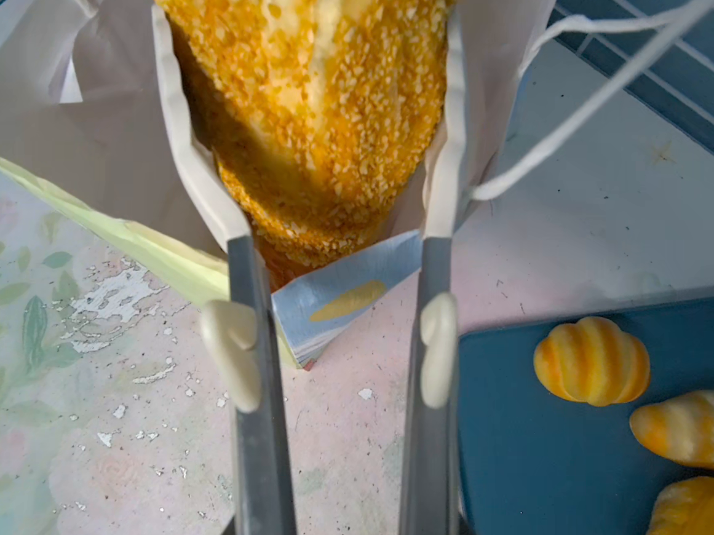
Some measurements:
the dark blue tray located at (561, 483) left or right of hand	Right.
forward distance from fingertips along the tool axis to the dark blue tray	187 mm.
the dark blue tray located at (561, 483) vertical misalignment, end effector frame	Down: 209 mm.
